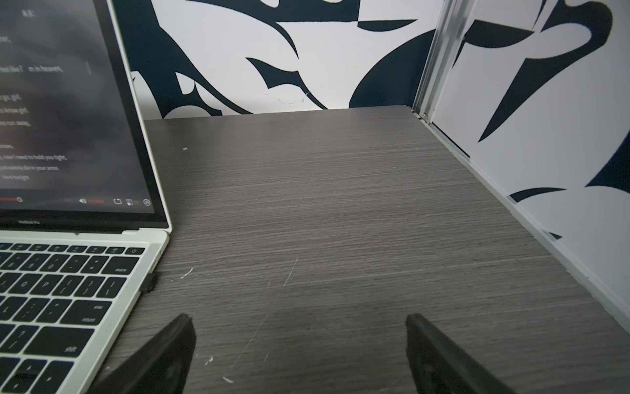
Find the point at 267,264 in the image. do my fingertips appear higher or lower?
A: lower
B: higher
A: lower
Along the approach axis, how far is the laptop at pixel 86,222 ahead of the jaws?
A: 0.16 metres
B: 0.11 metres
B: 0.11 metres
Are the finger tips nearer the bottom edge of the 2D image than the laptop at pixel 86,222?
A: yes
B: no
A: yes
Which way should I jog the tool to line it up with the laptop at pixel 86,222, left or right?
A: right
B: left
B: left
